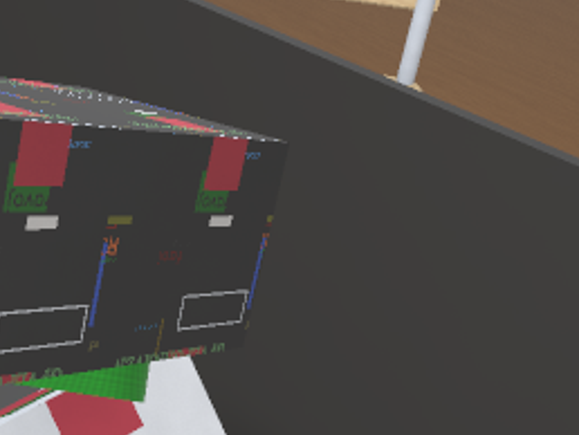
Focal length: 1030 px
The spot at pixel (19,344) is less than 20 inches from camera, true? Answer yes or no.
Yes

Distance between the spot at pixel (308,324) and the spot at pixel (90,32) please
(Unit: inches) Leave out the unit.
6.9

How far into the scene is the spot at pixel (90,32), counting from the camera, in inches? Leave out the unit.
19.5

What's the z-distance of the spot at pixel (308,324) from the camera, in inches? Leave out the unit.
18.3

Is the separation between the spot at pixel (191,81) and the camera under 10 inches? Answer yes or no.
No

Please tell me the depth of the spot at pixel (277,184) as seen from the camera. (Unit: inches) Leave out the unit.
12.9

How much distance separates the camera from the spot at pixel (524,126), in inches? Leave out the unit.
112.8

Work out how far the spot at pixel (52,415) is from the camera's viewpoint. (Unit: inches) Leave out the unit.
15.5

